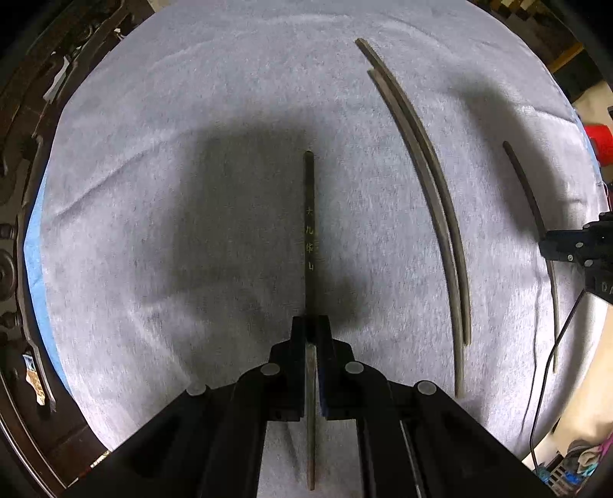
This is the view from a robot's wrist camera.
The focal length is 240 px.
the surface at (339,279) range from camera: 141 mm.
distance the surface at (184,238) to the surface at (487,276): 223 mm.
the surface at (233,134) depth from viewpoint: 142 mm.
